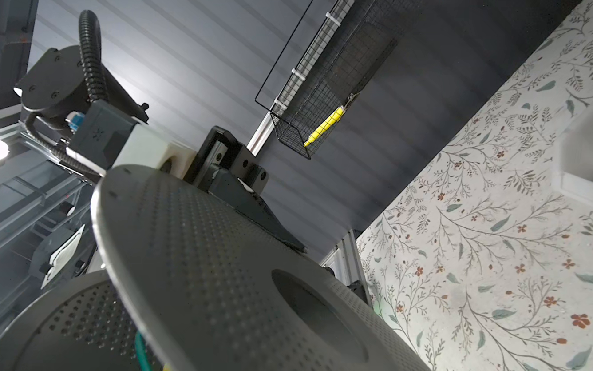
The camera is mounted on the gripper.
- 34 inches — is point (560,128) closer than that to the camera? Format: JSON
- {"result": true}
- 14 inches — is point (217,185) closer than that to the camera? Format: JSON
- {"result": true}
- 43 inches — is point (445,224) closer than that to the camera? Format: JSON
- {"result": true}
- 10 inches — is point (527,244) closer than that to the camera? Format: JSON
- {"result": false}
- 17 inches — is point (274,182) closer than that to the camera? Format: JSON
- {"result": false}
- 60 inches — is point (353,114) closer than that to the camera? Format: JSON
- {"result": true}
